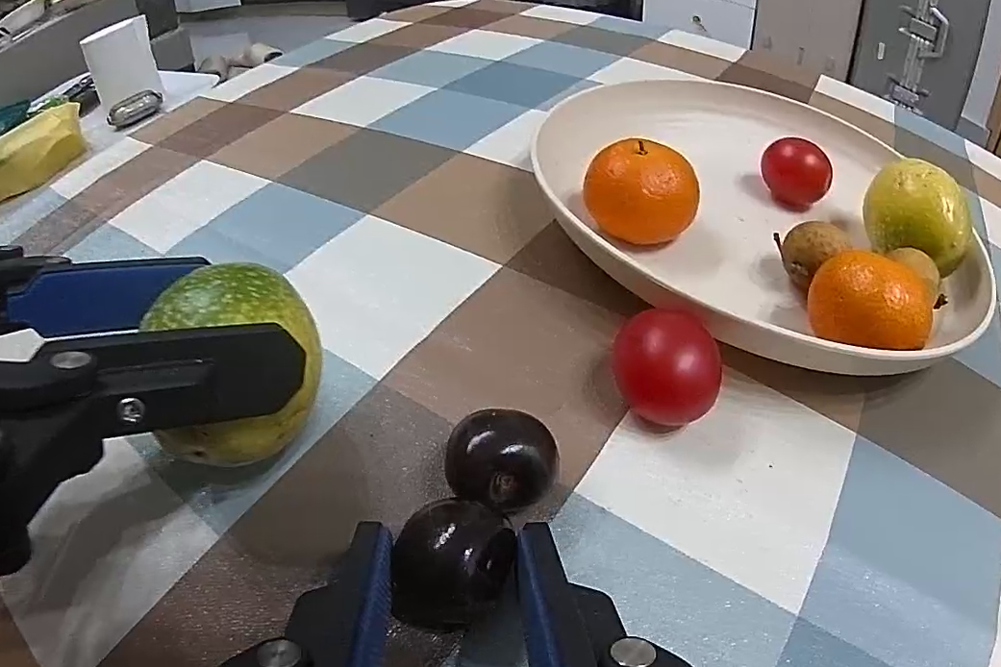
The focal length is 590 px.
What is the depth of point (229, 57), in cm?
214.7
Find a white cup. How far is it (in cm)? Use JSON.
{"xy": [121, 62], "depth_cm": 59.2}
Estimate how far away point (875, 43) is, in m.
1.12
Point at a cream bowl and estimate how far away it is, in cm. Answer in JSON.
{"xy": [616, 115], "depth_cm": 24.7}
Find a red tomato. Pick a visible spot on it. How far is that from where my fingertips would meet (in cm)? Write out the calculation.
Where the fingertips would meet: pixel (455, 560), depth ≈ 12.9 cm
Red tomato: pixel (666, 365), depth ≈ 13.5 cm
Ahead = object depth − fingertip depth = 13.5 − 12.9 = 0.6 cm
Right of the fingertips ≈ 5.1 cm
Down from the fingertips ≈ -4.4 cm
Distance = √(ahead² + right² + down²) = √(0.6² + 5.1² + (-4.4)²) = 6.8 cm
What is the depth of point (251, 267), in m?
0.14
